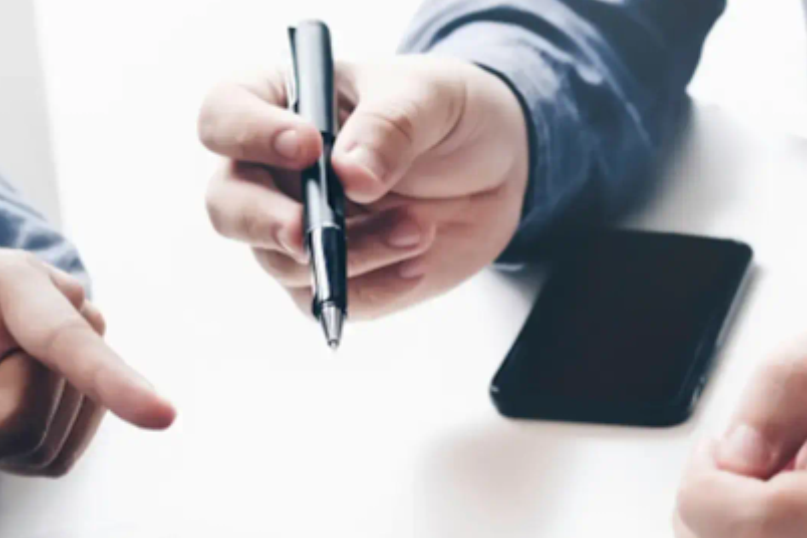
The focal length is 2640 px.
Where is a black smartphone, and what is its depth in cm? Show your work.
Position in the image: (625, 330)
Edges: (502, 412), (749, 247)
Size in the image = sqrt((749 - 502)^2 + (412 - 247)^2) = 297 px
Actual size: about 9.5 cm
Distance from the camera = focal length * actual size / size in the image = 2640 * 9.5 / 297 = 84.4 cm
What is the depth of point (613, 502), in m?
0.755
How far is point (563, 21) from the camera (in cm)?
98.6
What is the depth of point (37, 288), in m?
0.793
